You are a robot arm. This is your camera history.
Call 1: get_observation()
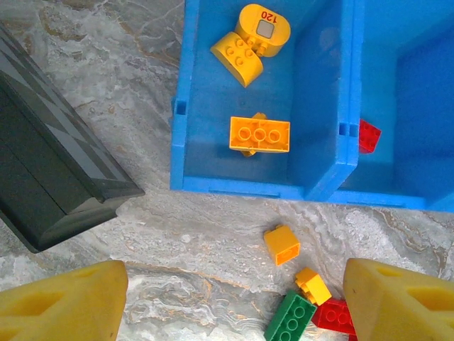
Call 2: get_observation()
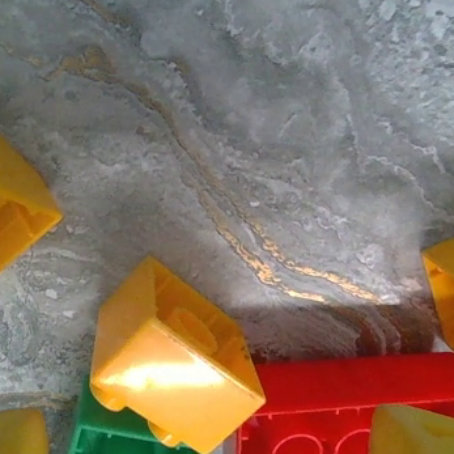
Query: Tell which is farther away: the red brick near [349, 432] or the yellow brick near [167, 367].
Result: the red brick
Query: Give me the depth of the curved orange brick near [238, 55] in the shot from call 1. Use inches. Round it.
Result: 13in
